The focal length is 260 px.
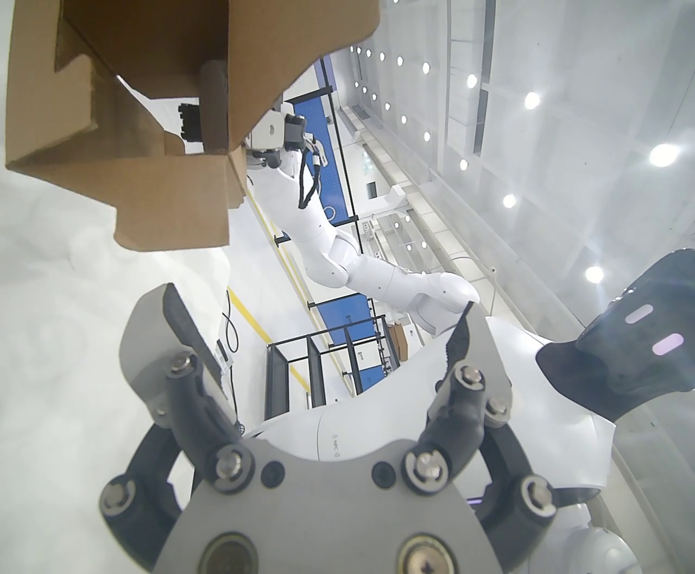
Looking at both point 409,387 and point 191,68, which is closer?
point 191,68

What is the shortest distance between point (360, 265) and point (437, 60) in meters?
6.05

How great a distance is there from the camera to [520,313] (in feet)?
14.99

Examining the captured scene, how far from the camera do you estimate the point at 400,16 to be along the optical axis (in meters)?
4.80

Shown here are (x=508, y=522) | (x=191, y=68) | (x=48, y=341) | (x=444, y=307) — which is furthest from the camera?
(x=444, y=307)

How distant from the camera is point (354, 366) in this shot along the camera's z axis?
84.87 inches

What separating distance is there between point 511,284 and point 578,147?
239.6 centimetres

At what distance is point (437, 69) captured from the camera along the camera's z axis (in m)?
4.57

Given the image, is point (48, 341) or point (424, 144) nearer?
point (48, 341)

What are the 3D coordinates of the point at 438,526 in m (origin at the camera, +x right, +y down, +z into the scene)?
(0.020, 0.045, 0.047)

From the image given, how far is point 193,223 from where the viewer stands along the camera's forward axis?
9.7 centimetres

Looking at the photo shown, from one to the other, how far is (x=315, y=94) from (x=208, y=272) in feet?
7.92

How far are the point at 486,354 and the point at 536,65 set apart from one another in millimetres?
4997

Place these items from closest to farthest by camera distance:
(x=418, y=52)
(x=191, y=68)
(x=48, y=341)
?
(x=191, y=68)
(x=48, y=341)
(x=418, y=52)

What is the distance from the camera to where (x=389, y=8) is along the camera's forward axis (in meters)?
4.98

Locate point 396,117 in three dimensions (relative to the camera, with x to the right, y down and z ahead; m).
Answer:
(1.574, -4.267, 6.241)

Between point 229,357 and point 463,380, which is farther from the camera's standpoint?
point 229,357

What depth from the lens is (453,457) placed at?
5.6 centimetres

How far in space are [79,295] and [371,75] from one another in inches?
320.40

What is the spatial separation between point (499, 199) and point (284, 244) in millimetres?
3833

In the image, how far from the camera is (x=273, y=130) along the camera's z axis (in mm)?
161

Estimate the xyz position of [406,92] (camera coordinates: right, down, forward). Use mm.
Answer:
(1671, -4429, 5606)

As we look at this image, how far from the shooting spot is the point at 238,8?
0.08 metres
